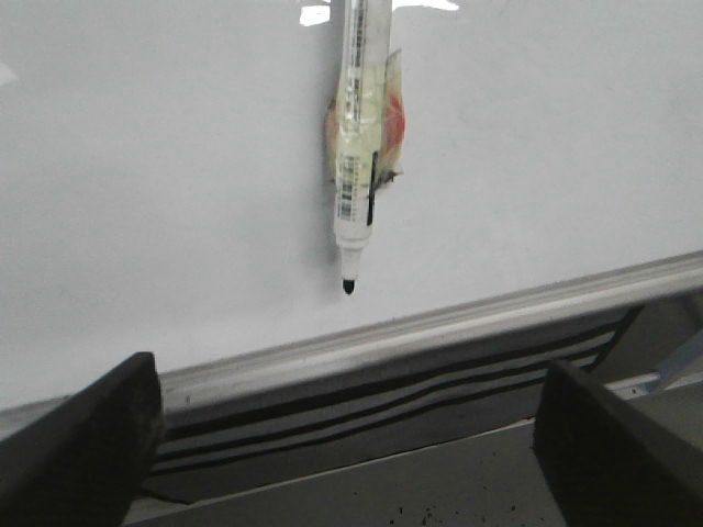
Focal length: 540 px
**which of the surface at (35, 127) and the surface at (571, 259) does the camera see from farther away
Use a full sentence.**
Between the surface at (35, 127) and the surface at (571, 259), the one lying at greater depth is the surface at (571, 259).

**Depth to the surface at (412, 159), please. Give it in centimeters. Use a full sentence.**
The camera sees the surface at (412, 159) at a depth of 21.1 centimetres.

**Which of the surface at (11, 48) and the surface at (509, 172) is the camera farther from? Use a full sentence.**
Of the surface at (11, 48) and the surface at (509, 172), the more distant from the viewpoint is the surface at (509, 172).

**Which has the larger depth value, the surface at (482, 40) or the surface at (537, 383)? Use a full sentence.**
Looking at the surface at (482, 40) and the surface at (537, 383), the one further back is the surface at (537, 383).

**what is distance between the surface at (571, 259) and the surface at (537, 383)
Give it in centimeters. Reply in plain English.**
Straight-line distance, the surface at (571, 259) to the surface at (537, 383): 25.2 centimetres.

